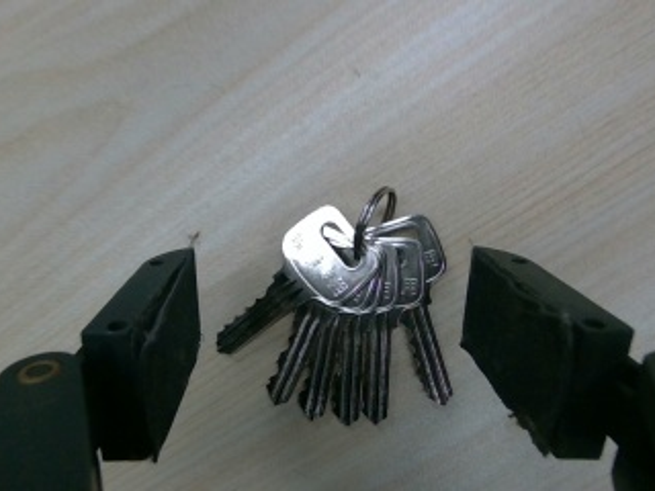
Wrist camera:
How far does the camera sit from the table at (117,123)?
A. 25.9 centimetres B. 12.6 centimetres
B.
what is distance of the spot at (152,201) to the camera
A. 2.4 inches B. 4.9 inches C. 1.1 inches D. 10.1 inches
B.
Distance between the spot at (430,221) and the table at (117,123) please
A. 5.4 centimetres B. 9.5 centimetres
B.
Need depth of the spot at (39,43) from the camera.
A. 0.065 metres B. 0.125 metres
B.
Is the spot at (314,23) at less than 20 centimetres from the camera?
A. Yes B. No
A.
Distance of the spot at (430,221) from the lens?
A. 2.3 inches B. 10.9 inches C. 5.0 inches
C.
